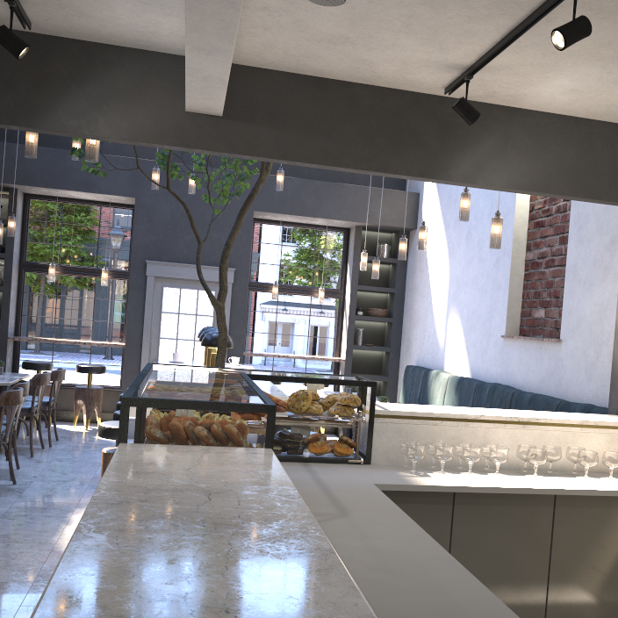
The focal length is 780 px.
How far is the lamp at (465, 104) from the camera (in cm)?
417.3
